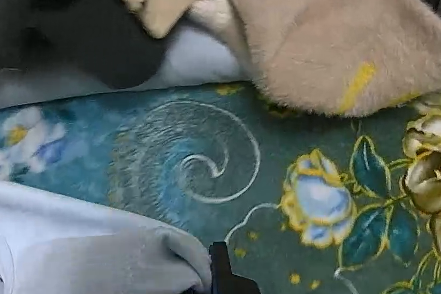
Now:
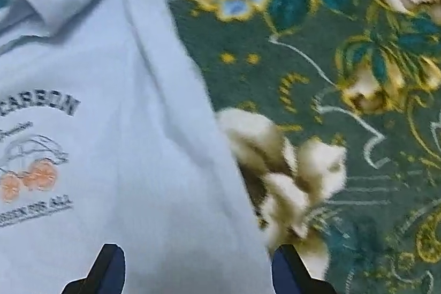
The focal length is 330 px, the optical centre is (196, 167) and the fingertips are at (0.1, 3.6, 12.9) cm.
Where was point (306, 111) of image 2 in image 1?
out of view
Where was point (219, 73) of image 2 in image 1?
[283, 289]
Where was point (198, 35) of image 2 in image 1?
[278, 250]
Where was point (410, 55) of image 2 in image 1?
out of view
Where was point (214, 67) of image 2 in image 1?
[281, 283]
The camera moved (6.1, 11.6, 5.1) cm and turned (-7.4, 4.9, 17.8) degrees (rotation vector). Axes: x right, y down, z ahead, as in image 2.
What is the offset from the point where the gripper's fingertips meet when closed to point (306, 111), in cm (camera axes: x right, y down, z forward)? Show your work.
In image 1: out of view, so can't triangulate
Estimated depth ≈ 22.4 cm
Right of the camera ≈ 7.9 cm
Down from the camera ≈ -4.1 cm
Offset = (right, down, depth) - fingertips = (7.9, -4.1, 22.4) - (0.1, 3.6, 12.9) = (7.8, -7.7, 9.5) cm
Would closing now pinch that exact spot? no
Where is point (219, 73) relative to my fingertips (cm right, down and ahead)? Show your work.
In image 1: (283, 289)
Lens distortion: too large to triangulate
Estimated depth ≈ 23.6 cm
Right of the camera ≈ 1.7 cm
Down from the camera ≈ -7.0 cm
Offset = (right, down, depth) - fingertips = (1.7, -7.0, 23.6) - (0.1, 3.6, 12.9) = (1.6, -10.6, 10.7) cm
Would closing now pinch that exact spot? no
